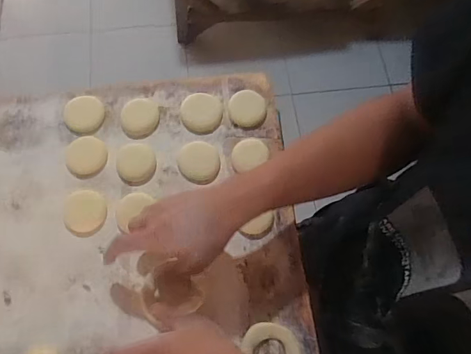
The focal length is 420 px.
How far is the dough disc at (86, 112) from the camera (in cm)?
56.4
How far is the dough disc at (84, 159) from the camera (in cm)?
54.3
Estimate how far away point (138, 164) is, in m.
0.536
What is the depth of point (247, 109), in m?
0.557
